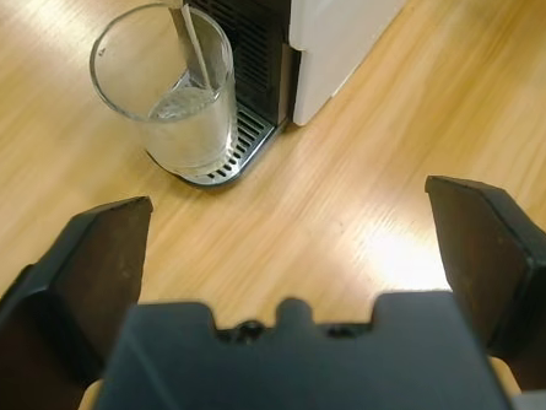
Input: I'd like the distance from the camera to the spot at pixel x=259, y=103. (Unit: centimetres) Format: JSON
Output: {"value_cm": 27.0}
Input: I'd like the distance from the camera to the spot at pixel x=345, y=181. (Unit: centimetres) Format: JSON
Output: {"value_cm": 29.6}
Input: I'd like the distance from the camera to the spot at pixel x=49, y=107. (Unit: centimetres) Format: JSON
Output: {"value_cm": 30.6}
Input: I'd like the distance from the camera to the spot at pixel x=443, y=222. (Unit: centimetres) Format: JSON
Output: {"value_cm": 11.0}
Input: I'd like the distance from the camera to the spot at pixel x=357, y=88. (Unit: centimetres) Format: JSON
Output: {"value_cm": 32.4}
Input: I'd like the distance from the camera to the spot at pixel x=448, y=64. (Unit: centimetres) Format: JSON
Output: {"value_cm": 33.5}
